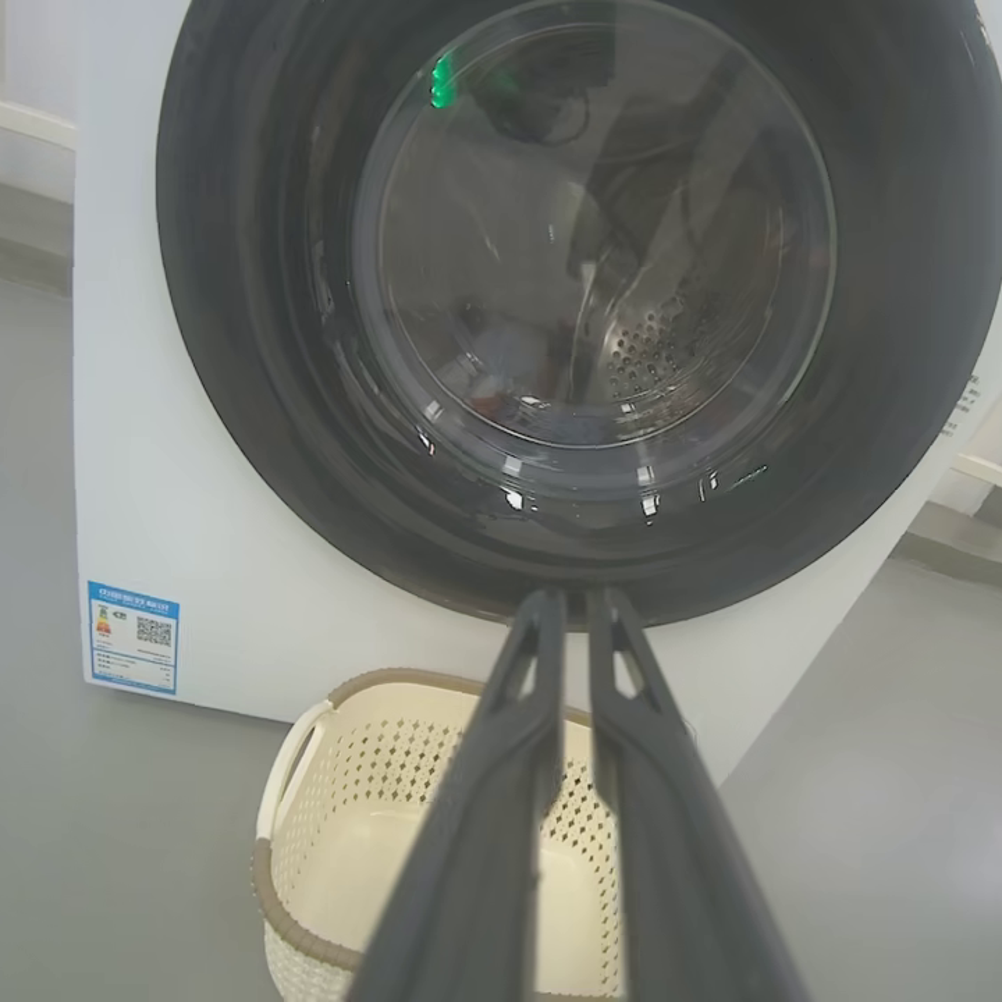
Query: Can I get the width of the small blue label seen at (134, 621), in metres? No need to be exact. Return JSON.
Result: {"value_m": 0.07}
